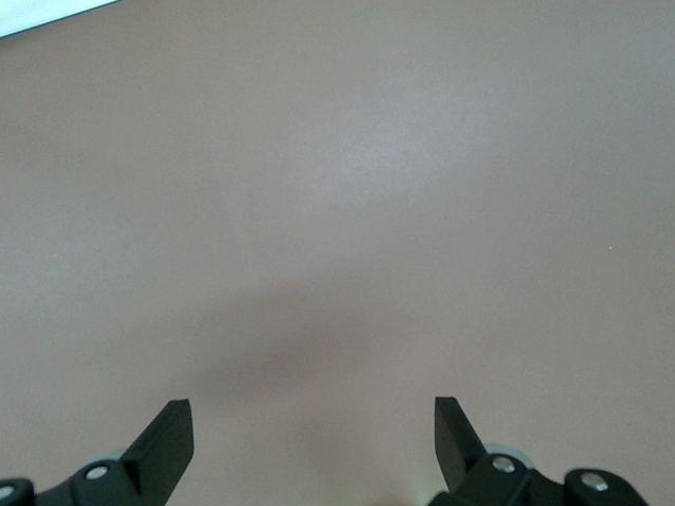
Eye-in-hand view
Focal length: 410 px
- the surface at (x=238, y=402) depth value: 68.9 centimeters
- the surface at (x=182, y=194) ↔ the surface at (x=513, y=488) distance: 64.9 centimeters
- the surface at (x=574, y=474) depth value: 9.9 centimeters
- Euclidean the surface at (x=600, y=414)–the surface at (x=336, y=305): 47.7 centimeters
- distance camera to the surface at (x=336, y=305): 67.0 centimeters
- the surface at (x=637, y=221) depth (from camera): 64.4 centimeters
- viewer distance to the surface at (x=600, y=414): 67.6 centimeters
